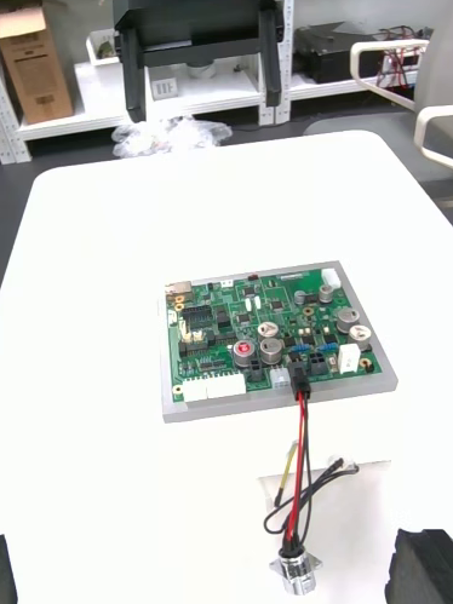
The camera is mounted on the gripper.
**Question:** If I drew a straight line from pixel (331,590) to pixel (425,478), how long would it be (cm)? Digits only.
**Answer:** 15.4

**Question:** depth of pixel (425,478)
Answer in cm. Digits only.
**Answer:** 48.6

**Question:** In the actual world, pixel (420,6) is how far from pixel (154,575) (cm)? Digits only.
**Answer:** 323.5

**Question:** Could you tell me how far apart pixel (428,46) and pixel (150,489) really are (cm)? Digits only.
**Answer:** 146.3

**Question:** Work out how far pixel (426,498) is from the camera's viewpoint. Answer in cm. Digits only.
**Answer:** 47.0

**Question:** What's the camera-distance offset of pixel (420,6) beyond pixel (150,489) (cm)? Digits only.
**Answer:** 228.1

